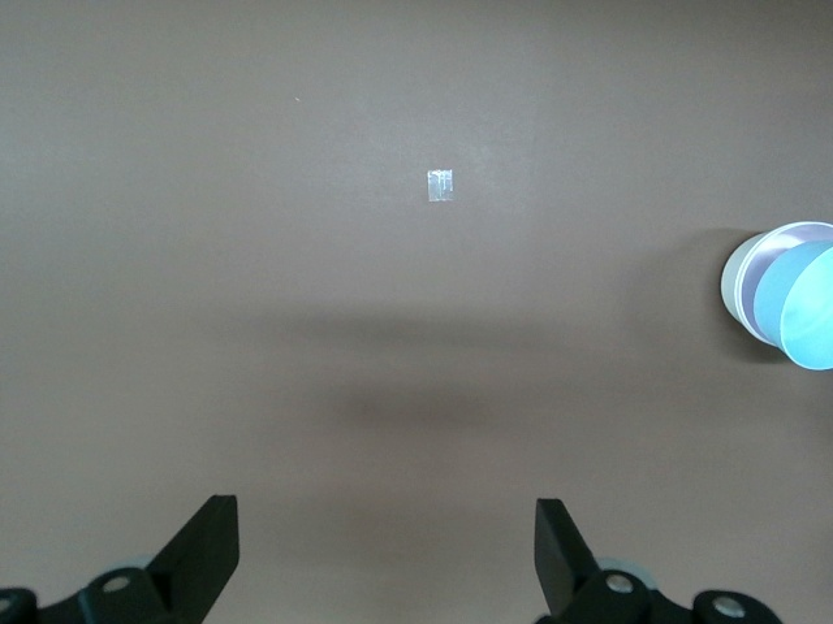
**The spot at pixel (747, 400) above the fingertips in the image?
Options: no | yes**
yes

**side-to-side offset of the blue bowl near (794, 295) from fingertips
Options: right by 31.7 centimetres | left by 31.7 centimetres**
right by 31.7 centimetres

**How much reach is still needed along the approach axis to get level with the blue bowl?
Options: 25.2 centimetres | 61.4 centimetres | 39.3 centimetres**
25.2 centimetres

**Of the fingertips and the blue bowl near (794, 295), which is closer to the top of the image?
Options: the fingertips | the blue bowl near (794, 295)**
the blue bowl near (794, 295)

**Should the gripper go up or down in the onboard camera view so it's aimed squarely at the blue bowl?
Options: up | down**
up

